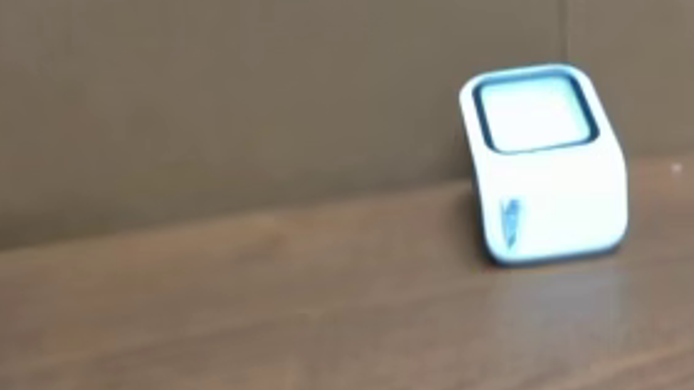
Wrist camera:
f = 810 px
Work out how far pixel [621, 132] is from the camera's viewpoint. around 0.620 metres
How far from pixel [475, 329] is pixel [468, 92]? around 0.177 metres
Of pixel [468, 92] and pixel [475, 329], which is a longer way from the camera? pixel [468, 92]
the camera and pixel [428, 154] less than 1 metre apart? yes
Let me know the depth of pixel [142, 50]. around 0.606 metres
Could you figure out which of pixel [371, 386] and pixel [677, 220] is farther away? pixel [677, 220]
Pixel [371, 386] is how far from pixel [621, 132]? around 0.330 metres
